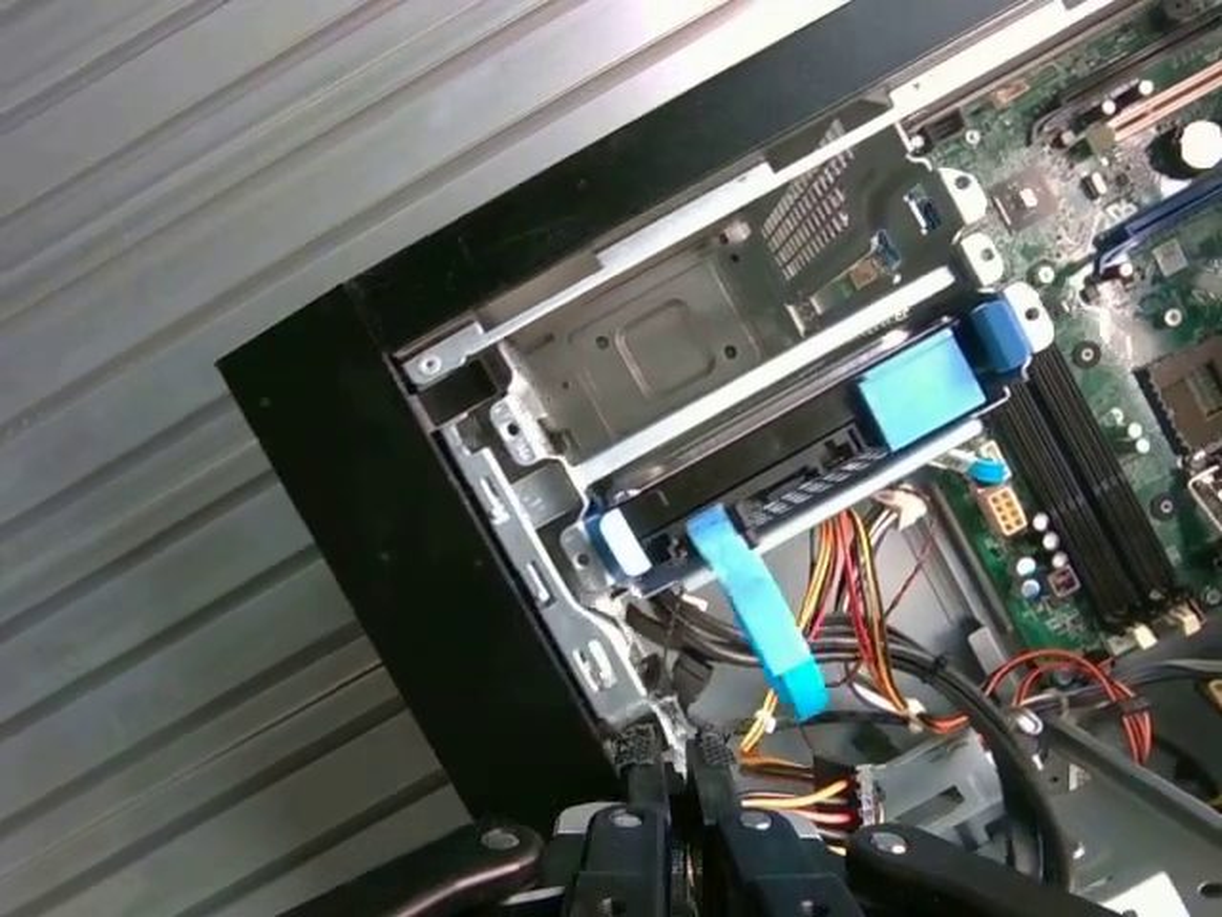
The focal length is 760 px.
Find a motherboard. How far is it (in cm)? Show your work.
Location: (1093, 151)
Endpoints: (1066, 50), (1066, 648)
Size in the image = 648 − 50 = 598 px
True size ≈ 26.2 cm
Depth = focal length × true size ÷ size in the image = 760 × 26.2 ÷ 598 = 33.3 cm
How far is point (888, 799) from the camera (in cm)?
29.2
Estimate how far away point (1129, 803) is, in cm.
25.7
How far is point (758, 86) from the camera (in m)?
0.17
